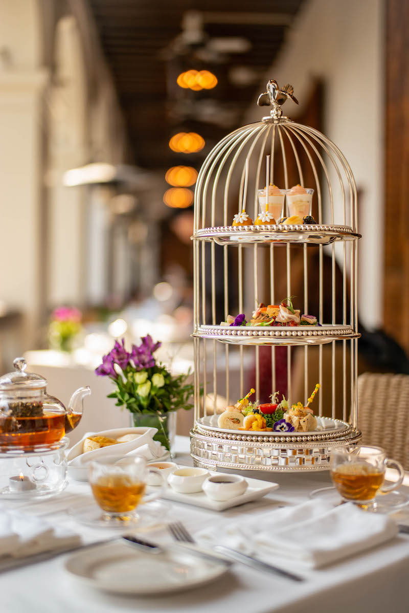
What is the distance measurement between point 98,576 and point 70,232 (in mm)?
8804

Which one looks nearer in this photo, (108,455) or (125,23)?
(108,455)

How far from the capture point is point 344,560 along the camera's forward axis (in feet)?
3.31

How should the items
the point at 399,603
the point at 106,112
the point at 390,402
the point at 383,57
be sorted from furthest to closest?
the point at 106,112, the point at 383,57, the point at 390,402, the point at 399,603

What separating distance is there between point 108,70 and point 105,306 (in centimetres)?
378

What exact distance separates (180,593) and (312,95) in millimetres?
6350

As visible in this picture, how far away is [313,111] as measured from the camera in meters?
6.53

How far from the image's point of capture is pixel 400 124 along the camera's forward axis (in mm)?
4379

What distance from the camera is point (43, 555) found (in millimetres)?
1020

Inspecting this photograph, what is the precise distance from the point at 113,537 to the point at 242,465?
17.0 inches

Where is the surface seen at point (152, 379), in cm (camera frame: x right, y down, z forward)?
(-13, 19, 171)

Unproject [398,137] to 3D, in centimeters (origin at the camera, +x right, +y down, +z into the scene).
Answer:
(128, -112, 442)

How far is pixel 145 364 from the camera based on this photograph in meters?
1.72

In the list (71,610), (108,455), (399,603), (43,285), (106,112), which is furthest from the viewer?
(106,112)

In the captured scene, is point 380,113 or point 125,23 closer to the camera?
point 380,113

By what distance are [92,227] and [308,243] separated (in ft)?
40.0

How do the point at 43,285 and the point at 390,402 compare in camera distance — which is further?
the point at 43,285

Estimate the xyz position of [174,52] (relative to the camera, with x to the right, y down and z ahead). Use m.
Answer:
(-0.27, -2.29, 6.02)

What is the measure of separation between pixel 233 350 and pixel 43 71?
2.94 meters

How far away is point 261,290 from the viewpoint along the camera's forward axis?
1095 cm

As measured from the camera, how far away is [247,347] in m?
4.69

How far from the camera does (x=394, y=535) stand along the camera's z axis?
109 centimetres

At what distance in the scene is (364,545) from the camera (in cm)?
103
